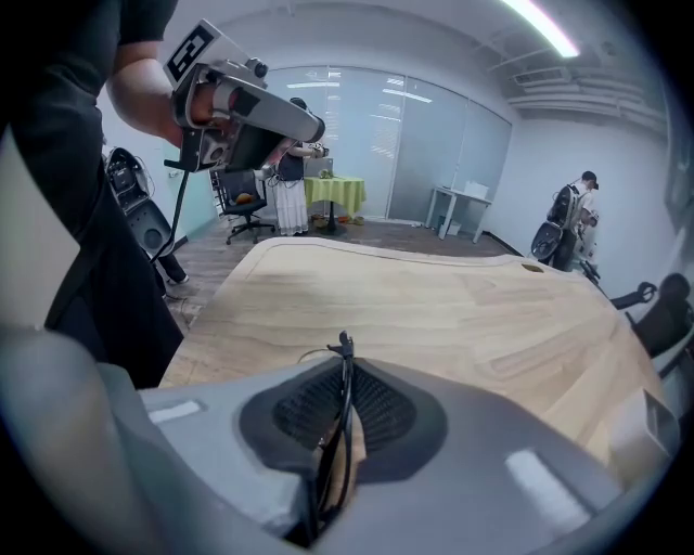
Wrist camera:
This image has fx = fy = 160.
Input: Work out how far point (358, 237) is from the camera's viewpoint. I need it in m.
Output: 2.29 m.
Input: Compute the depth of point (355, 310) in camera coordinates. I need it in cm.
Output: 18 cm.
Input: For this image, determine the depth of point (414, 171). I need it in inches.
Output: 94 in.
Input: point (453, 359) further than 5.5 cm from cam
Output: Yes.
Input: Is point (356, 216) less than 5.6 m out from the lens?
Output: Yes.
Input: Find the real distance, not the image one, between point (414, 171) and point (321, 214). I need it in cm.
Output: 178 cm.
